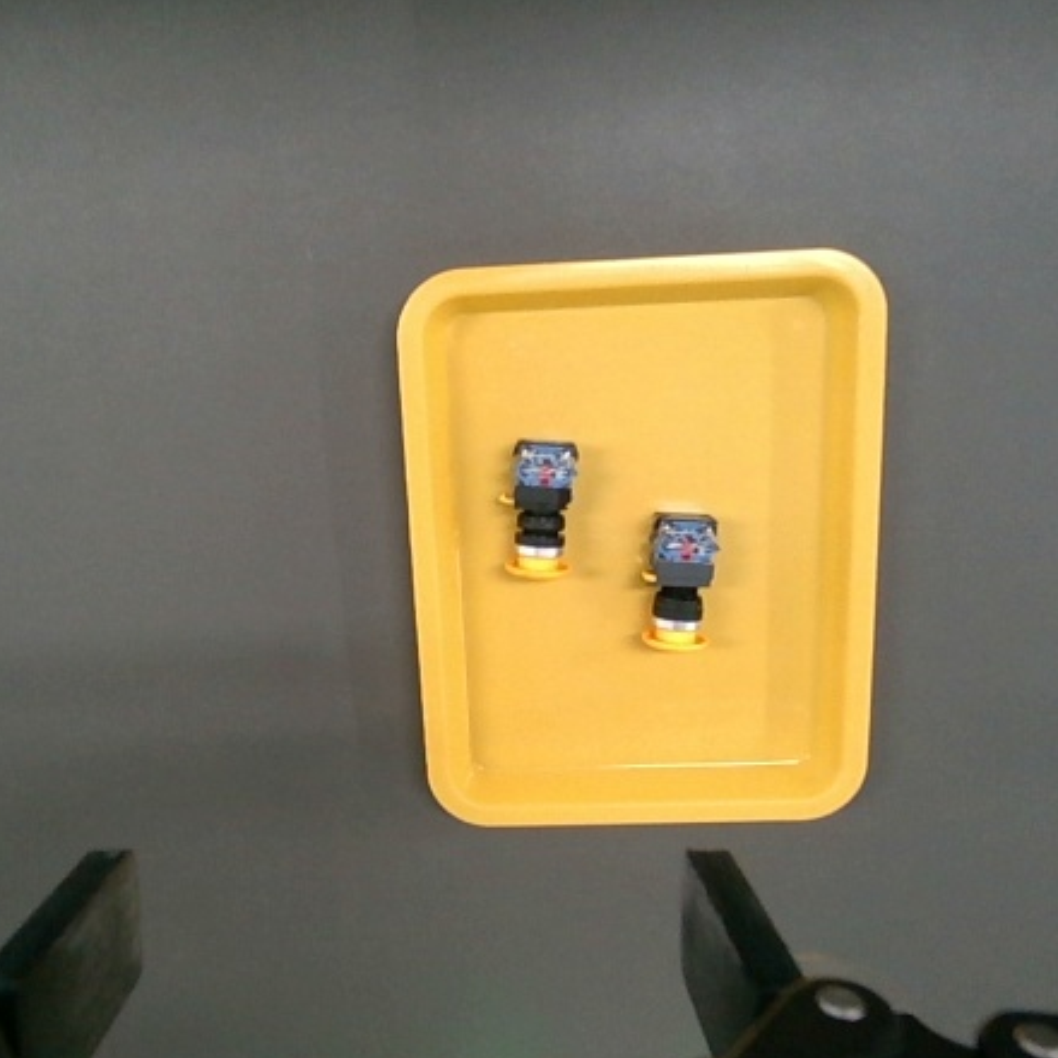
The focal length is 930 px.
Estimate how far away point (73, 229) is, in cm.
54.4
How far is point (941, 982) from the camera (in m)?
0.614
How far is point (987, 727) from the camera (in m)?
0.572
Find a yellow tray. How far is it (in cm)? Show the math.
Position in the image: (717, 383)
Endpoints: (639, 261), (657, 821)
Size in the image = √((657 - 639)² + (821 - 261)²) = 560 px
True size ≈ 33.0 cm
Distance from the camera = focal length × true size / size in the image = 930 × 33.0 / 560 = 54.8 cm
